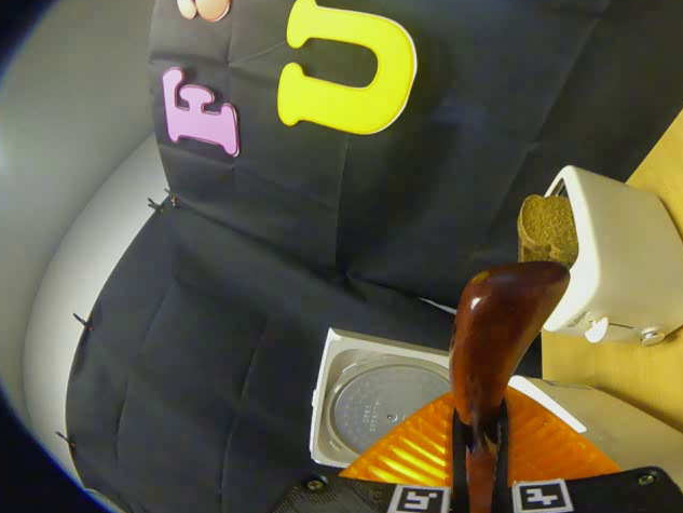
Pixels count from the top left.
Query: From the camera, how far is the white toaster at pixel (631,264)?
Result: Approx. 24.0 centimeters.
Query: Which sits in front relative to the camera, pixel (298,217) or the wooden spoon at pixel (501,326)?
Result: The wooden spoon at pixel (501,326).
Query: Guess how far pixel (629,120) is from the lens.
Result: Approx. 41.5 centimeters.
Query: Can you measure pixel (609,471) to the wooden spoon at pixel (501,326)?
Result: Approx. 6.1 centimeters.
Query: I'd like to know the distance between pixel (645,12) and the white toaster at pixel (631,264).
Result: Approx. 49.3 centimeters.
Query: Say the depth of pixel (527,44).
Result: Approx. 42.5 centimeters.
